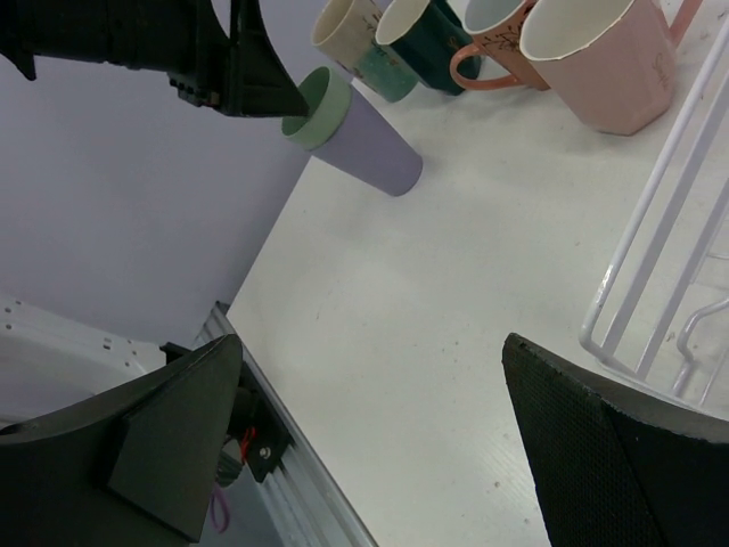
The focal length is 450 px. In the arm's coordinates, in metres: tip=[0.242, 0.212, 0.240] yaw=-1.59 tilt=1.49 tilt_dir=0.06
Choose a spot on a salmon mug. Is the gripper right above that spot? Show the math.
Salmon mug: pixel (604, 54)
Going straight down, the gripper lands at: (626, 447)
Offset right in the image: about 0.088 m (measured parallel to the ground, though from here the point appears left of the landing spot)
Offset up in the image: about 0.214 m
Image right, in the arm's axes = (cos(yaw), sin(yaw)) = (cos(-1.59), sin(-1.59)) = (-0.019, -1.000)
Image up, in the arm's axes = (-sin(yaw), cos(yaw)) = (1.000, -0.019)
Move = offset right * image right + offset up * image up = 0.088 * (-0.019, -1.000) + 0.214 * (1.000, -0.019) = (0.212, -0.092) m
Target = tip + move = (0.242, 0.212) + (0.212, -0.092) = (0.454, 0.120) m
Length of the move = sqrt(0.212^2 + (-0.092)^2) = 0.231 m
Lined up (within 0.02 m)? 0.231 >= 0.02, so no
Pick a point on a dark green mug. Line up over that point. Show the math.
Dark green mug: pixel (416, 29)
Going straight down, the gripper lands at: (626, 447)
Offset right in the image: about -0.046 m
Offset up in the image: about 0.408 m
Image right, in the arm's axes = (cos(yaw), sin(yaw)) = (cos(-1.59), sin(-1.59)) = (-0.019, -1.000)
Image up, in the arm's axes = (-sin(yaw), cos(yaw)) = (1.000, -0.019)
Move = offset right * image right + offset up * image up = -0.046 * (-0.019, -1.000) + 0.408 * (1.000, -0.019) = (0.409, 0.038) m
Target = tip + move = (0.242, 0.212) + (0.409, 0.038) = (0.651, 0.250) m
Length of the move = sqrt(0.409^2 + 0.038^2) = 0.411 m
Lined up before moving (within 0.02 m)? 0.411 >= 0.02, so no
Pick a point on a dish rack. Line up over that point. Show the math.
Dish rack: pixel (658, 307)
Going straight down, the gripper lands at: (626, 447)
Offset right in the image: about 0.046 m
Offset up in the image: about 0.083 m
Image right, in the arm's axes = (cos(yaw), sin(yaw)) = (cos(-1.59), sin(-1.59)) = (-0.019, -1.000)
Image up, in the arm's axes = (-sin(yaw), cos(yaw)) = (1.000, -0.019)
Move = offset right * image right + offset up * image up = 0.046 * (-0.019, -1.000) + 0.083 * (1.000, -0.019) = (0.082, -0.048) m
Target = tip + move = (0.242, 0.212) + (0.082, -0.048) = (0.324, 0.164) m
Length of the move = sqrt(0.082^2 + (-0.048)^2) = 0.095 m
Lined up before moving (within 0.02 m)? 0.095 >= 0.02, so no
